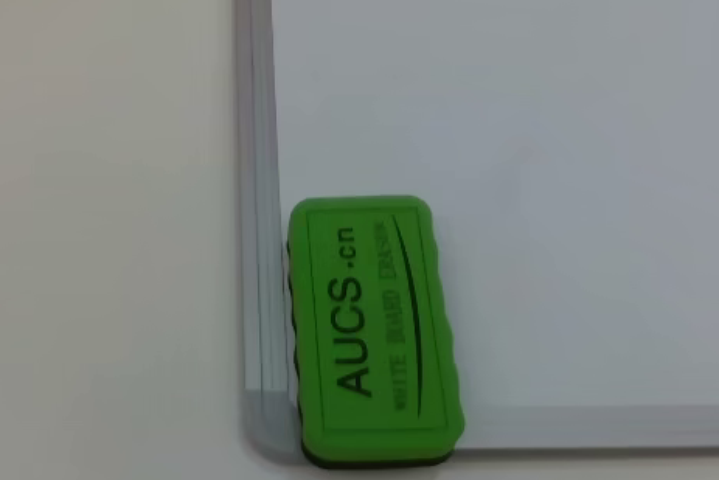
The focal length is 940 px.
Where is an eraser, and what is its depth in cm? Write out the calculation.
Location: (378, 392)
Endpoints: (295, 337), (450, 326)
Span in pixels = √((450 - 295)² + (337 - 326)²) = 155 px
Real span ≈ 5.9 cm
Distance from the camera = focal length × real span / span in pixels = 940 × 5.9 / 155 = 35.8 cm
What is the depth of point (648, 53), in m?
0.455
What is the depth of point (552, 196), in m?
0.421
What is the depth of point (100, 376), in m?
0.381
